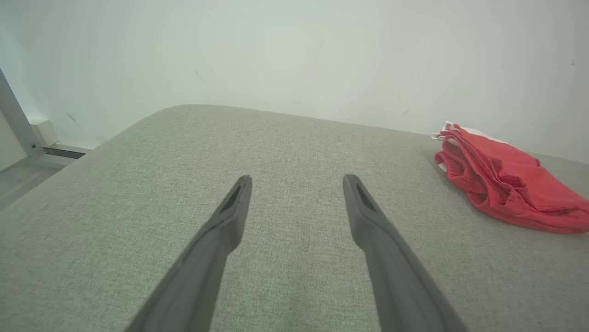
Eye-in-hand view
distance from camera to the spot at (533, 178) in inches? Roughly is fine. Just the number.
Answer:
11
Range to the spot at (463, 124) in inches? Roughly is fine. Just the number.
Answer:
25
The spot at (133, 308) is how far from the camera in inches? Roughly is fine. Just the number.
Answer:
6
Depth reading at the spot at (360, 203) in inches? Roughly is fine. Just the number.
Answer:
3
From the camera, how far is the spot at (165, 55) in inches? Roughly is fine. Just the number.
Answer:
23
